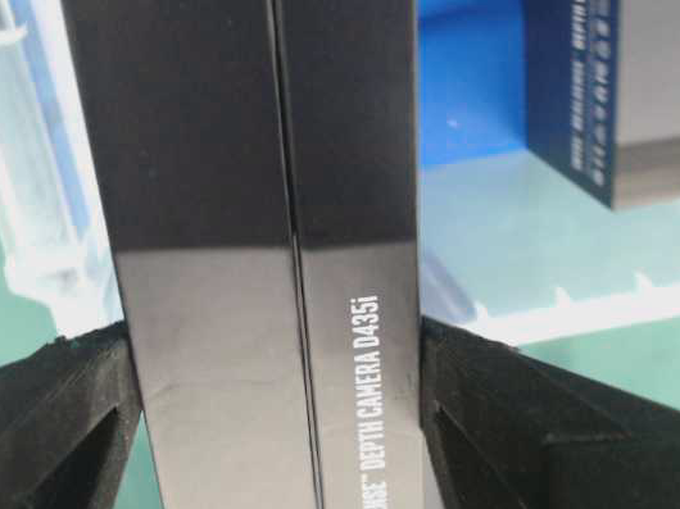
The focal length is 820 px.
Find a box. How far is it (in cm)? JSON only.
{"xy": [347, 50], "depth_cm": 13.0}
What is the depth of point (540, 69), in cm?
36.0
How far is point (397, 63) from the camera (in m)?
0.131
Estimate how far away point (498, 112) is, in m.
0.392
